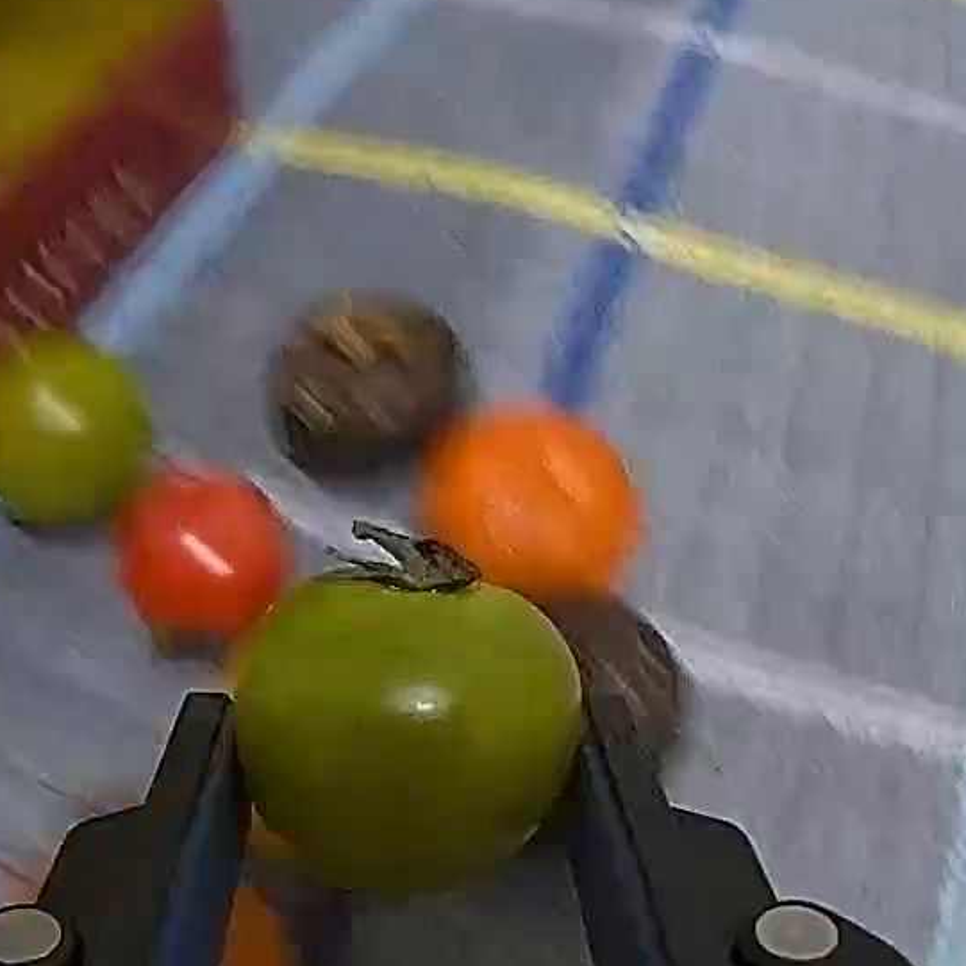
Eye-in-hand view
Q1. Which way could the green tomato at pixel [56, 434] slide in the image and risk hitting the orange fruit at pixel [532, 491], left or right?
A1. right

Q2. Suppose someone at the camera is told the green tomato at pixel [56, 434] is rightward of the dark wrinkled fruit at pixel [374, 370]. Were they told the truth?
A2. no

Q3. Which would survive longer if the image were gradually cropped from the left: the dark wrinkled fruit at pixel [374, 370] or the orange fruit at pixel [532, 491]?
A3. the orange fruit

